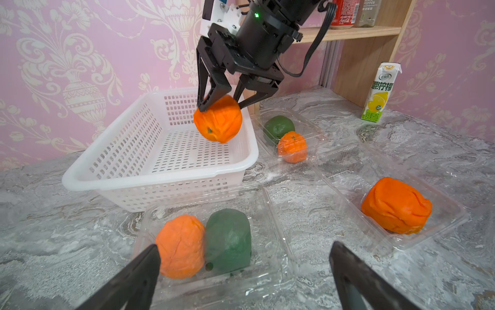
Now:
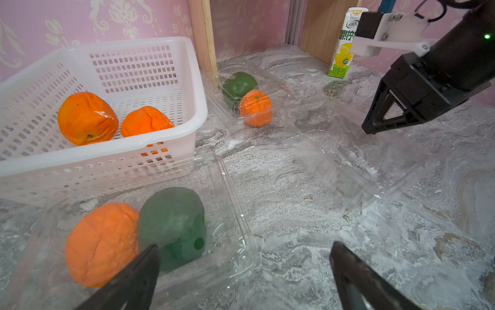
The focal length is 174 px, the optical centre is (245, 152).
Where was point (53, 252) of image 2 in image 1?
[135, 247]
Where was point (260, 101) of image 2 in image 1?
[296, 142]
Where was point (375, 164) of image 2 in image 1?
hidden
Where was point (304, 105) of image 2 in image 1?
[337, 147]
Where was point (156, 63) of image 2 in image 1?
hidden
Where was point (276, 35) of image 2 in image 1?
[310, 79]
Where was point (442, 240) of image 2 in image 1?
[482, 297]
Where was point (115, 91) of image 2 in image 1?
[177, 124]
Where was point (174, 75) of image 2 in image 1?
hidden
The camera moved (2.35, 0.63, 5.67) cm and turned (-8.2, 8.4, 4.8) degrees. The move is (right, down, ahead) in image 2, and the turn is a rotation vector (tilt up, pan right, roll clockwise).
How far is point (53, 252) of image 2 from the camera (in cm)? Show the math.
Match in image 1: (135, 247)
Lens distortion: small, but non-square pixels can throw off triangulation
Depth ≈ 19.4 cm
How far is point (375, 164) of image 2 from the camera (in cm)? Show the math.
Match in image 1: hidden, so can't triangulate
Depth ≈ 27.5 cm
